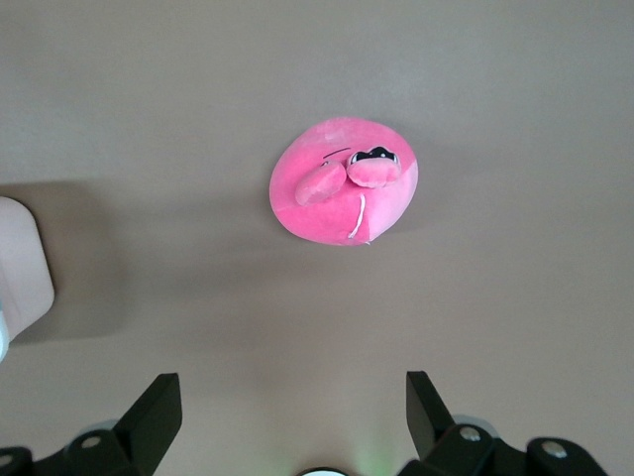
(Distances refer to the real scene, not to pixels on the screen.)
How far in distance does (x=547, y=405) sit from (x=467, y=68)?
569 mm

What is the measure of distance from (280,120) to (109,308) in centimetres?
41.0

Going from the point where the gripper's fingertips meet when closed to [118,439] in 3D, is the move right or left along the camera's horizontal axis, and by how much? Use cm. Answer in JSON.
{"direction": "left", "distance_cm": 4.8}

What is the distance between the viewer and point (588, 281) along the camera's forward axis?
597 millimetres

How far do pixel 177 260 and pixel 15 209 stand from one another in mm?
234

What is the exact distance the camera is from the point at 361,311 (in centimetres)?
61.6

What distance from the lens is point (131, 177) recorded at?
566 millimetres

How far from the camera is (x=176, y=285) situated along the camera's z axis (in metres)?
0.61

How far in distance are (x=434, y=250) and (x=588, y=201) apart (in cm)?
23.7

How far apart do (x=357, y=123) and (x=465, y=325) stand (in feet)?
1.21

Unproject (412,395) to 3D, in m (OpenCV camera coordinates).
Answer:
(0.037, 0.062, 0.153)

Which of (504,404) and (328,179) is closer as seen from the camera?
(328,179)

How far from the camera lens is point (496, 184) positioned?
561 millimetres

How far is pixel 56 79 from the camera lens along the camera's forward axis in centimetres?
53.2

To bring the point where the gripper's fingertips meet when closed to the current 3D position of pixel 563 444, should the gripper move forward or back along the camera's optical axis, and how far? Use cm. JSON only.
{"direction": "back", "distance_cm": 6.9}

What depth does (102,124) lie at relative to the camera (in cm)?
54.7

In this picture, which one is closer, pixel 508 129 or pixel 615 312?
pixel 508 129

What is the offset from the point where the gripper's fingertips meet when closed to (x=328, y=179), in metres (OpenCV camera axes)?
(0.020, -0.119, 0.221)

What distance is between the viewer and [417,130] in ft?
1.78

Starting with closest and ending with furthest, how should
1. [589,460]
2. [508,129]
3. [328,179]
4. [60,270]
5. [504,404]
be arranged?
1. [589,460]
2. [328,179]
3. [508,129]
4. [60,270]
5. [504,404]

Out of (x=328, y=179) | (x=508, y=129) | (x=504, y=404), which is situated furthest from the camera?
(x=504, y=404)

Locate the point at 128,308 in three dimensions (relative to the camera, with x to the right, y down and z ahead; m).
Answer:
(-0.311, 0.113, 0.620)

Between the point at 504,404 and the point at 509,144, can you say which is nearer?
the point at 509,144

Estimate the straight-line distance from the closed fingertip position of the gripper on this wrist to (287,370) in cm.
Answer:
50.9

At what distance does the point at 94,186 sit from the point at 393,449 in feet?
2.18

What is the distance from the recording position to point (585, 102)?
530 millimetres

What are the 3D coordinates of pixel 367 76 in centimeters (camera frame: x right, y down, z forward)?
(6.6, -22.4, 52.6)
